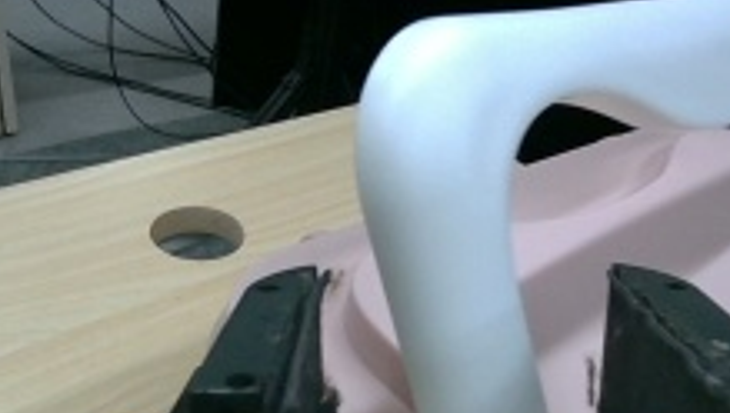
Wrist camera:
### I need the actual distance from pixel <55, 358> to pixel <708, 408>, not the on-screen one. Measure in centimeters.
29.3 cm.

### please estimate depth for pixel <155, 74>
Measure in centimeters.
190.3 cm.

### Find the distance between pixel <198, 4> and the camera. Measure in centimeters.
205.5 cm.

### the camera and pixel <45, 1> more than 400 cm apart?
Nope.

